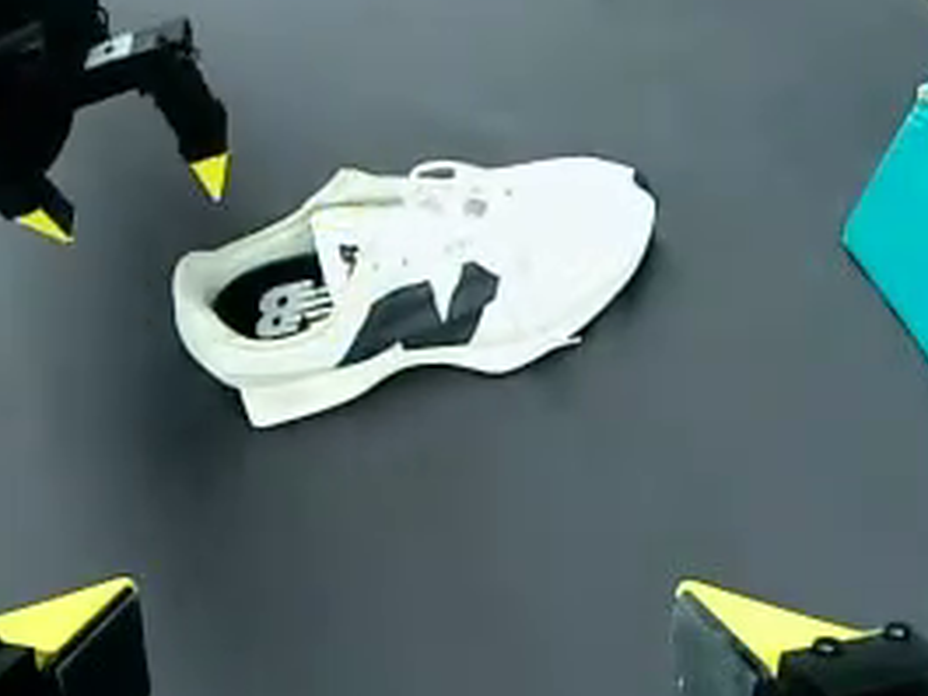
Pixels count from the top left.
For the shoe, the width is 112 millimetres.
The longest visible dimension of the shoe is 286 millimetres.
